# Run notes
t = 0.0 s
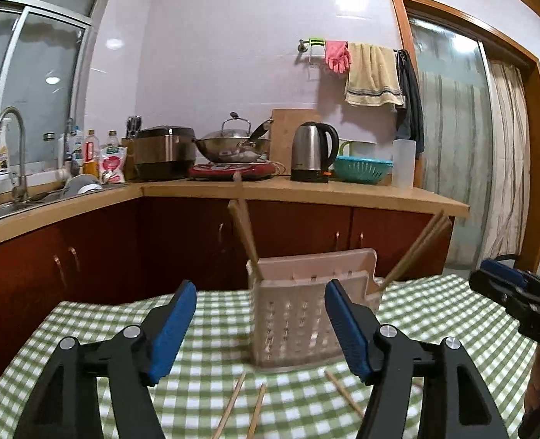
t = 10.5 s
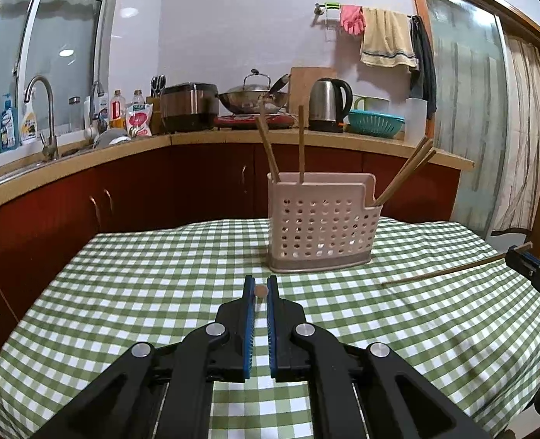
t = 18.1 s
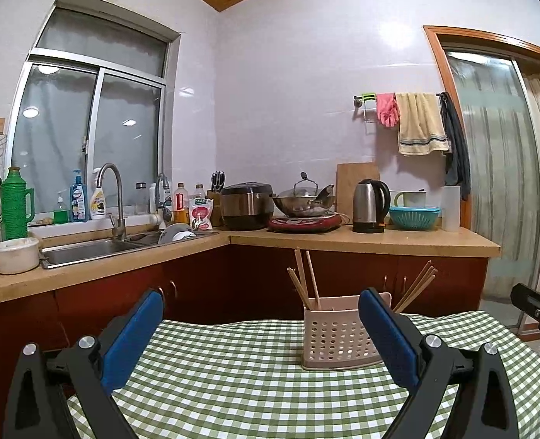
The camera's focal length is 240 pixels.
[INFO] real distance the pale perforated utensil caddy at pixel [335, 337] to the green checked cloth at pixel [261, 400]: 18.1 centimetres
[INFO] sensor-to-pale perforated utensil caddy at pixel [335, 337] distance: 39.8 centimetres
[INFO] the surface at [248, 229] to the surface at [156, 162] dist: 86.9 centimetres
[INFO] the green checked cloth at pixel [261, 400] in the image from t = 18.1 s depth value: 32.8 centimetres
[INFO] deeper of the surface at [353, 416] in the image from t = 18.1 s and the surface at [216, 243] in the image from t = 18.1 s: The surface at [216, 243] in the image from t = 18.1 s
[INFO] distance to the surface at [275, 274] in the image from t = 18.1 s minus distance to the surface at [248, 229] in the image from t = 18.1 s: -21.8 centimetres
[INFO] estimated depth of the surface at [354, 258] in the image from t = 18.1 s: 81.2 centimetres
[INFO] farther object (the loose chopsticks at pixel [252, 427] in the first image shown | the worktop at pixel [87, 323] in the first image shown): The worktop
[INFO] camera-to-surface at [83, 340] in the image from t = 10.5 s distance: 20.0 centimetres
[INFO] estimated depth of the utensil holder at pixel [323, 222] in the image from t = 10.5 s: 34.3 centimetres
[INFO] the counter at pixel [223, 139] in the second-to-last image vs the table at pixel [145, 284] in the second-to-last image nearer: The table
